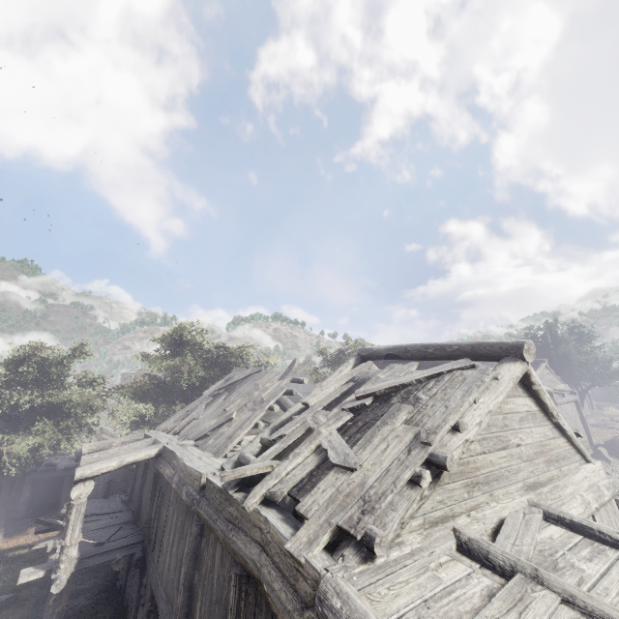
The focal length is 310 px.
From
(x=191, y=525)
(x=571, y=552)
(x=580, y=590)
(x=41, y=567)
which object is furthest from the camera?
(x=41, y=567)

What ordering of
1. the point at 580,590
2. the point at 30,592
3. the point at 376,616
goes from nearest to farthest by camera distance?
the point at 376,616
the point at 580,590
the point at 30,592

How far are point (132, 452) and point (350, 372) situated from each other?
7633mm

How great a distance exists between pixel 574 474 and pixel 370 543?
648cm

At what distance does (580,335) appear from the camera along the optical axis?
38.5 m

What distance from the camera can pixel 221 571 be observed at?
529 cm

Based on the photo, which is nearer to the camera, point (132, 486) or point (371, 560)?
point (371, 560)

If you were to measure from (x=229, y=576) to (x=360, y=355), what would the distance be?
6504 mm

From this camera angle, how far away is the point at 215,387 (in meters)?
16.5

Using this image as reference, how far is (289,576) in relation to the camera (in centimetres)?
371

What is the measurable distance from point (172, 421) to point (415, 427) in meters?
13.3

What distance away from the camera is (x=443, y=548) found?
159 inches

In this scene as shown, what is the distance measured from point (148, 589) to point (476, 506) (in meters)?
9.01

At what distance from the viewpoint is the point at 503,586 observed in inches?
139

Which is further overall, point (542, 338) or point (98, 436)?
point (542, 338)

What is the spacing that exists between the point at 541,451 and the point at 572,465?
5.56 feet

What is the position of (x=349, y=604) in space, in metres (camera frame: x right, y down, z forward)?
(0.38, 2.77, 2.92)

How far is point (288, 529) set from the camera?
4.16m

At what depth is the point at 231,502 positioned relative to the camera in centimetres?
544

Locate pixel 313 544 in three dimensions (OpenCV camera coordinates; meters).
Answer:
(0.05, 2.78, 3.67)

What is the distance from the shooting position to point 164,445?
33.9ft

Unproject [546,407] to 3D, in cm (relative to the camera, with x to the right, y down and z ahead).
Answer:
(506, 209, 660)

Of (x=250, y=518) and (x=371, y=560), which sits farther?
(x=250, y=518)
